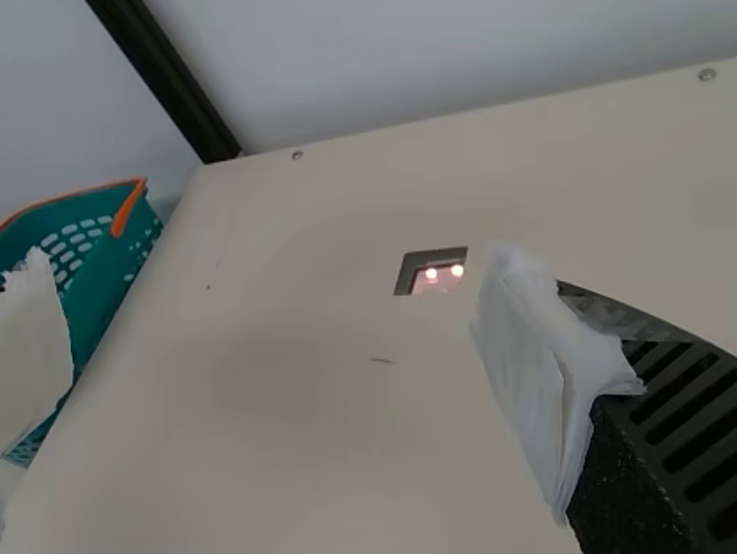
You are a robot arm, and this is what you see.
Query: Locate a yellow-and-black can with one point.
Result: not in frame
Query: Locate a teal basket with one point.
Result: (101, 257)
